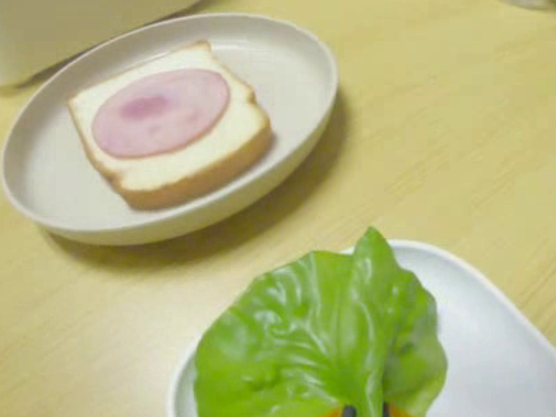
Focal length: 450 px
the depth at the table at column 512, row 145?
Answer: 24 cm or so.
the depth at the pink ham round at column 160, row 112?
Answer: 25 cm or so.
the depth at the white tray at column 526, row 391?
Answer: 14 cm or so.
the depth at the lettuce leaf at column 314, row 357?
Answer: 15 cm or so.
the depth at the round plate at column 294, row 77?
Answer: 28 cm or so.
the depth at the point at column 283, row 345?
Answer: 15 cm or so.
